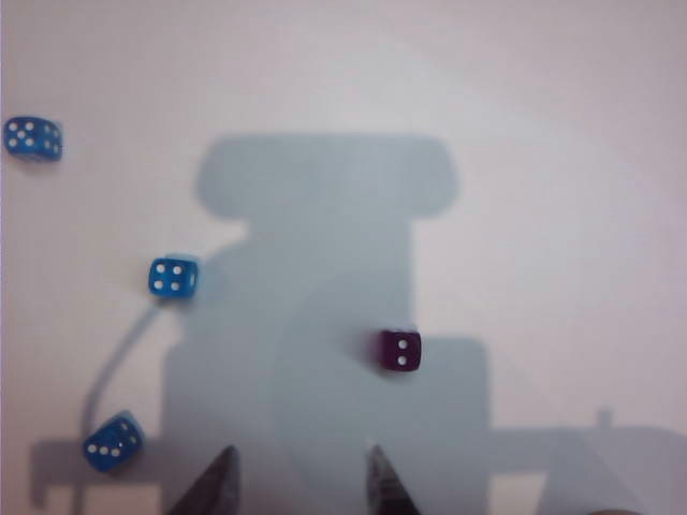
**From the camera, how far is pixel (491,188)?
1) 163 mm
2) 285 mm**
1

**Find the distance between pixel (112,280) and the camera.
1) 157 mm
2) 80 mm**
1

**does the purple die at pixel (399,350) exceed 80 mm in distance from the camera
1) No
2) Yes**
2

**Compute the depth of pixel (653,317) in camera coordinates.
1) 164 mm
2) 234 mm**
1

